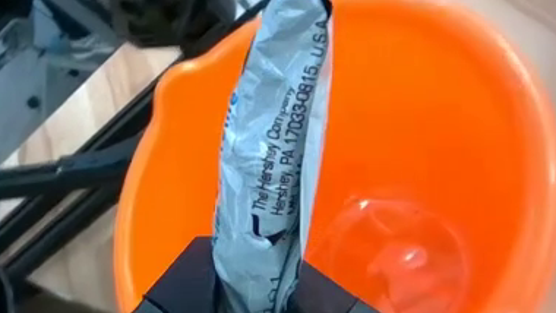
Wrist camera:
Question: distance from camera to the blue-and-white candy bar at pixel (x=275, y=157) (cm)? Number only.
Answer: 7.5

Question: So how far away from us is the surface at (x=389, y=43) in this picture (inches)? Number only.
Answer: 7.7

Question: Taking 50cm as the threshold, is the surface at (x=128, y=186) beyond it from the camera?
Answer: No

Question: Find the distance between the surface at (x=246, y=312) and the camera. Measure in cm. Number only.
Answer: 8.2

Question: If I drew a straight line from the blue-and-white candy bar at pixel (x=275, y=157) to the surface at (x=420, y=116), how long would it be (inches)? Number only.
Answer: 6.3

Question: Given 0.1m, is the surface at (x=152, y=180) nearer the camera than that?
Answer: No

